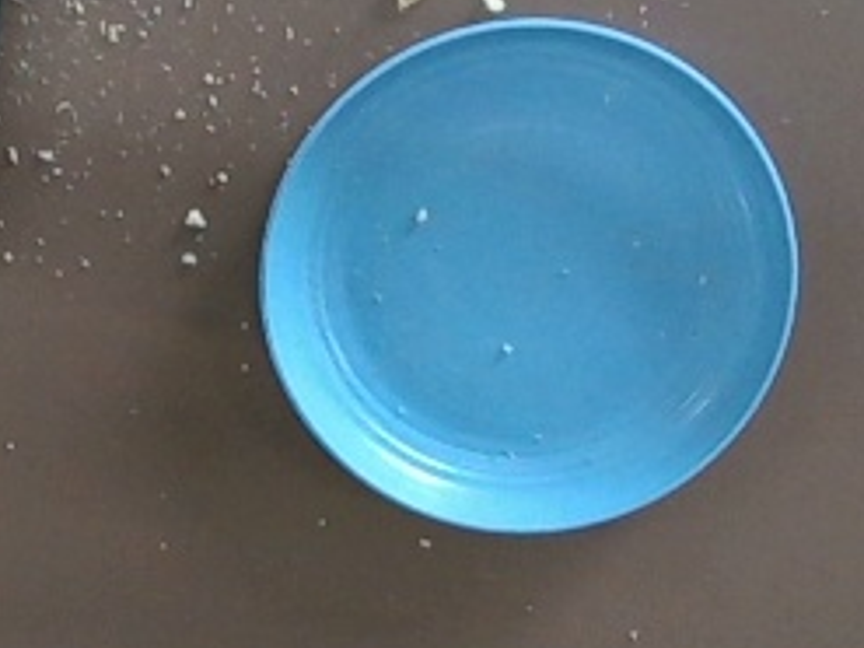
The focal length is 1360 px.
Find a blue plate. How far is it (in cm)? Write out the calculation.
Position in the image: (529, 253)
Opposite edges: (264, 276), (795, 276)
Span in pixels = 795 - 264 = 531 px
True span ≈ 19.6 cm
Depth = focal length * true span / span in pixels = 1360 * 19.6 / 531 = 50.2 cm
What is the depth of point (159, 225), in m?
0.53
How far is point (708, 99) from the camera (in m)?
0.48
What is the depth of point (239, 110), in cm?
51.1
